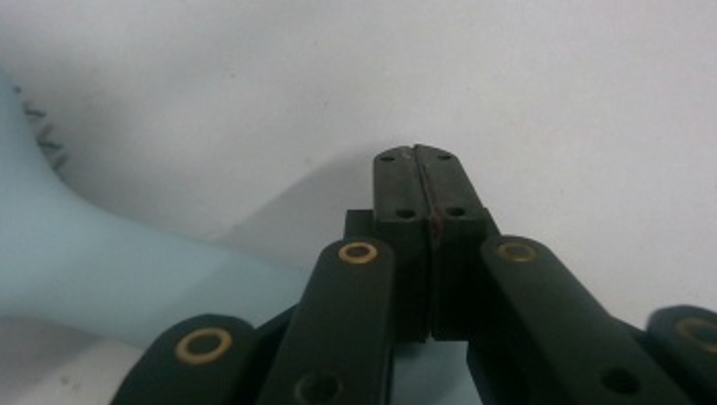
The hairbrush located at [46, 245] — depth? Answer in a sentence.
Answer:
It's 79 millimetres away.
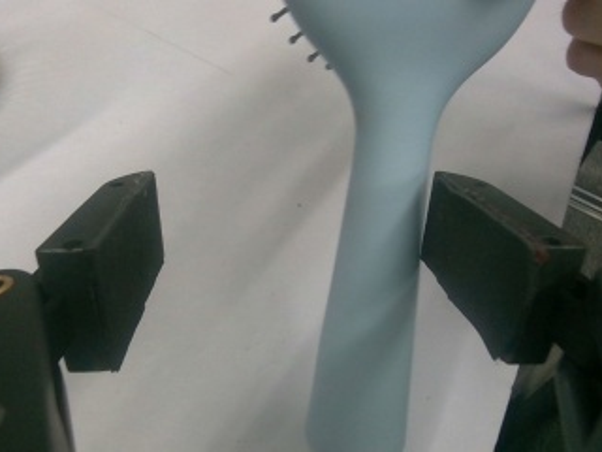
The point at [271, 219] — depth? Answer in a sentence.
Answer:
It's 205 millimetres away.
